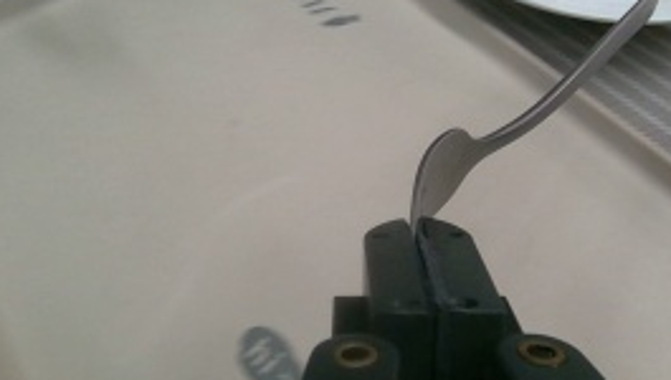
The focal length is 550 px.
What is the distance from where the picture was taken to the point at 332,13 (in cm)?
31.3

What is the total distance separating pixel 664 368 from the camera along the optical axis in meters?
0.187

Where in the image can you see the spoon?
(512, 127)

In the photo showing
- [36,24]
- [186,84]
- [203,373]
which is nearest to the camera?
[203,373]

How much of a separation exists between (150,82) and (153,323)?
0.134m

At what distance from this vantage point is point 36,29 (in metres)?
0.321

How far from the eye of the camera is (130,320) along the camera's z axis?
21.4cm

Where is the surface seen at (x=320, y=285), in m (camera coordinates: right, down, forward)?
(-0.006, 0.038, 0.217)

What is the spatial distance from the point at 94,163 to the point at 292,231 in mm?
102

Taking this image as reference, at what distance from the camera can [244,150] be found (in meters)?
0.260

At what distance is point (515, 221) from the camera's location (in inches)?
8.94

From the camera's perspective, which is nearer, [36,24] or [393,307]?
[393,307]

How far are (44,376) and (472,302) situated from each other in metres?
0.184

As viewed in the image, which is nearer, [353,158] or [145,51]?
[353,158]

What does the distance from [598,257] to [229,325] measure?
149 millimetres

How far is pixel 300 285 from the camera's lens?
0.713 ft

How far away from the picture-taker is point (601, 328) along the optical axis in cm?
19.7

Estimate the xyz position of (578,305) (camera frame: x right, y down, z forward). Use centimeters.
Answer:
(9.3, 4.4, 20.3)
